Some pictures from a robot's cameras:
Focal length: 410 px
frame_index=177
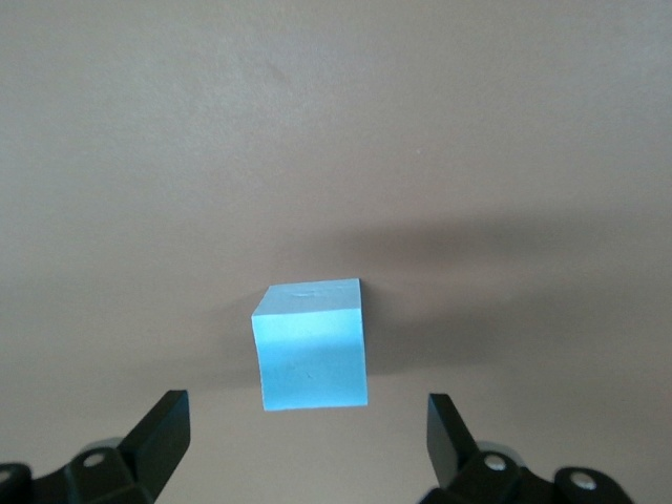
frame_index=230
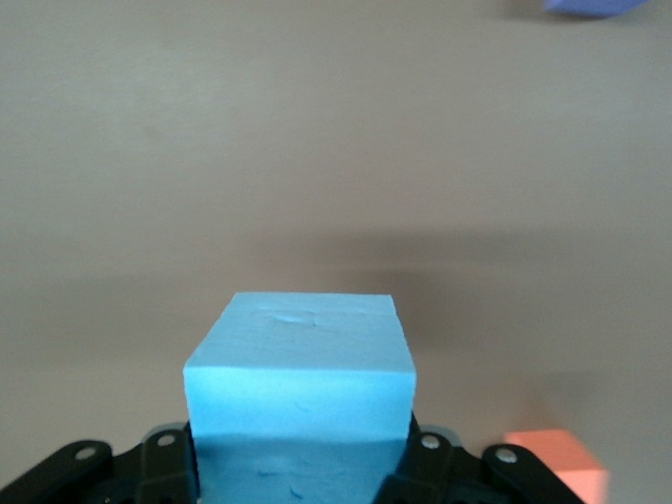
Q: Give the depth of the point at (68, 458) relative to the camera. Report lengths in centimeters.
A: 10.4 cm
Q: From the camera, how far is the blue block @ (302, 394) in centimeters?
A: 10.4 cm
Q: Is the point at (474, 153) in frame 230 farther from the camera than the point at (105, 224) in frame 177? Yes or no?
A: yes
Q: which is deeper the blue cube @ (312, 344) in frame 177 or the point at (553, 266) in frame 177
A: the point at (553, 266) in frame 177
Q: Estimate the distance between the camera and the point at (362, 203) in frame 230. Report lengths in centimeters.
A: 35.3 cm
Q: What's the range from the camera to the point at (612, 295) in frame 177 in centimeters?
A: 27.7 cm
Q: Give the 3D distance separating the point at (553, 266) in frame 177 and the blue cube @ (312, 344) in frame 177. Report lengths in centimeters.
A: 17.3 cm
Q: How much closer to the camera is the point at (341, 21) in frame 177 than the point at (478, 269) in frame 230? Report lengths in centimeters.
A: 12.9 cm
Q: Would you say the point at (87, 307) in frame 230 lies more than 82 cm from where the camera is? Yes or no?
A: no
